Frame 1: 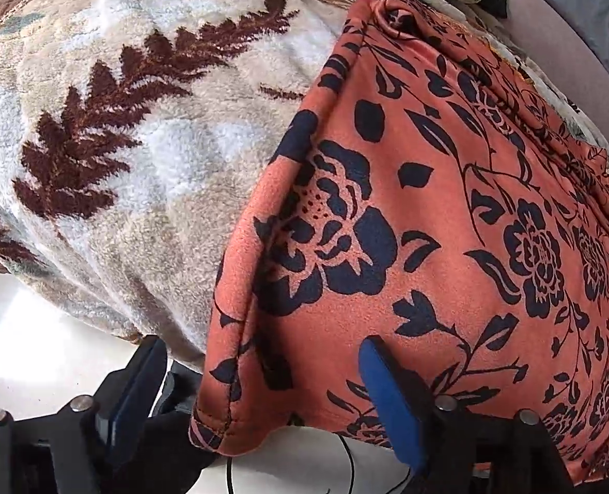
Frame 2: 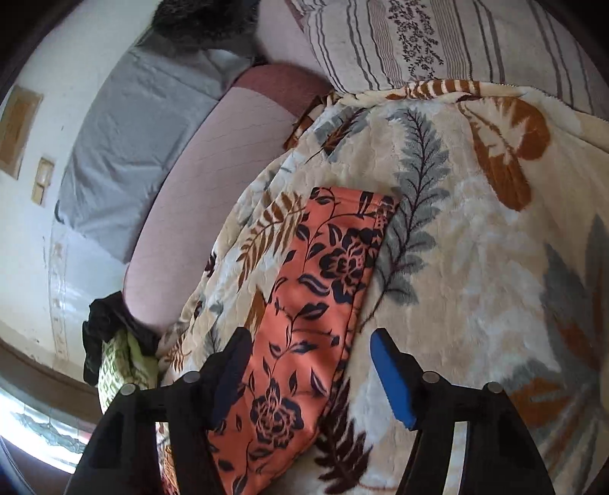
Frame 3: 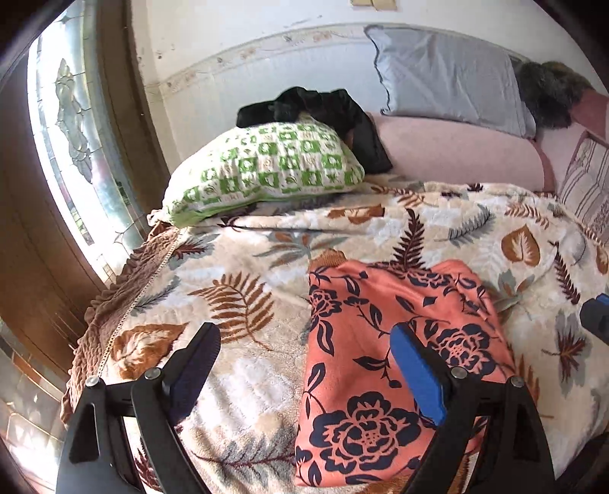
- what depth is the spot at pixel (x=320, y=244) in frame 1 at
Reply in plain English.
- Approximately 11.8 centimetres.
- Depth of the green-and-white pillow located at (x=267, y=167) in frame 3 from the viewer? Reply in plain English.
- The camera is 48.5 centimetres from the green-and-white pillow located at (x=267, y=167) in frame 3.
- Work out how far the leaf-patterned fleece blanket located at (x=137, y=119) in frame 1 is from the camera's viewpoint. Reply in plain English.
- I'd estimate 11.2 centimetres.
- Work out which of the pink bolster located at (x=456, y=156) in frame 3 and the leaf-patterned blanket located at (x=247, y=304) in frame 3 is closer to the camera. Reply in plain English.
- The leaf-patterned blanket is closer.
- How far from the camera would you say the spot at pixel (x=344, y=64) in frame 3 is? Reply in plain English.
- Approximately 62.3 centimetres.
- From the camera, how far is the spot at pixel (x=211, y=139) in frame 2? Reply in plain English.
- Looks like 39.2 centimetres.
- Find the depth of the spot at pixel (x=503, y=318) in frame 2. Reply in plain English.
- 10.5 centimetres.
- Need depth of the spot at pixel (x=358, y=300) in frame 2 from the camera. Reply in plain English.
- It's roughly 19.0 centimetres from the lens.
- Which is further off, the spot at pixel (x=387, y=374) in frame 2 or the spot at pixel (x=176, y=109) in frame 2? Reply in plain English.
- The spot at pixel (x=176, y=109) in frame 2, it's more distant.
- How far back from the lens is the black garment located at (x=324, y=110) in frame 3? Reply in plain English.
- The camera is 55.8 centimetres from the black garment located at (x=324, y=110) in frame 3.
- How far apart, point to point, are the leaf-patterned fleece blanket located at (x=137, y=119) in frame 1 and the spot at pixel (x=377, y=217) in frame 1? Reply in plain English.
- The distance is about 10.6 centimetres.
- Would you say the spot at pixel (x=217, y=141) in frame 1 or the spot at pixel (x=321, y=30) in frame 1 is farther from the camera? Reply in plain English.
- Farther: the spot at pixel (x=321, y=30) in frame 1
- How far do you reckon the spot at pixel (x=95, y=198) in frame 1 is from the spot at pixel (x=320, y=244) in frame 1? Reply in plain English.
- Estimated: 9.2 centimetres.
